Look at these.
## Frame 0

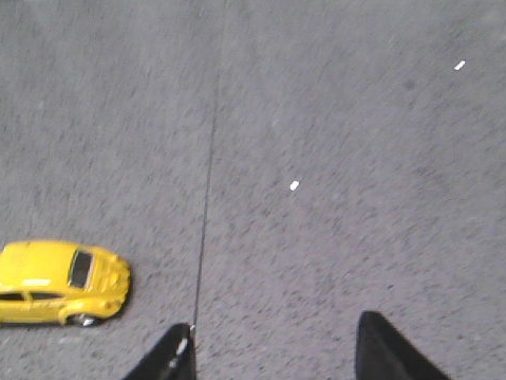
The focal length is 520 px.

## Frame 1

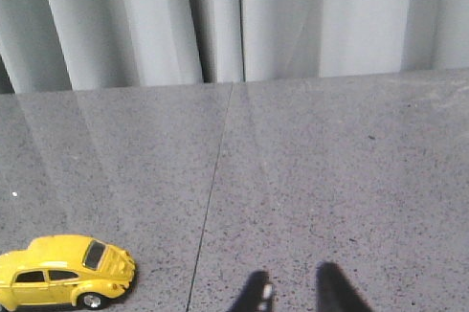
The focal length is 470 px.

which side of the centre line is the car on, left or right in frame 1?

left

